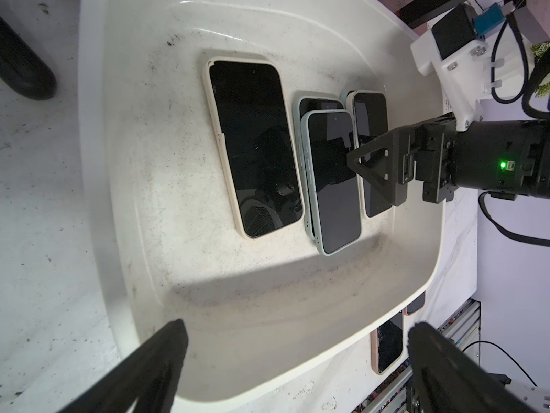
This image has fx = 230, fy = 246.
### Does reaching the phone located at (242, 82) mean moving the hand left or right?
left

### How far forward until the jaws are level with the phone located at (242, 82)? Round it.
17 centimetres

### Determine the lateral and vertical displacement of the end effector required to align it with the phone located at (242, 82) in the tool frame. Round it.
left by 5 centimetres, up by 9 centimetres

